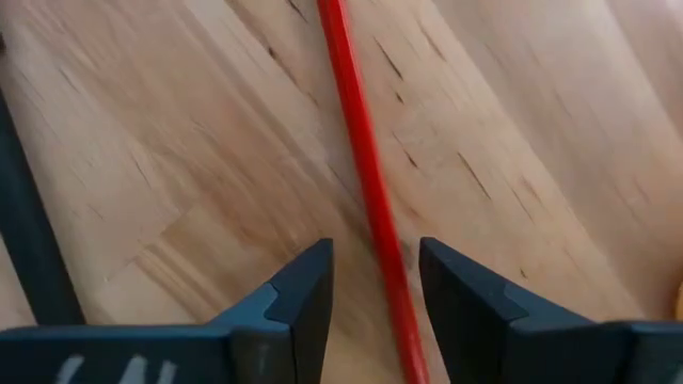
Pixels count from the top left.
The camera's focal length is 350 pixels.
Q: in the end effector's frame, how should the end effector translate to align with the thin red pencil? Answer in a sentence. -> The offset is 1.5 cm left and 6.7 cm up.
Estimate depth: the thin red pencil. Answer in a sentence. -> It's 9.3 cm away.
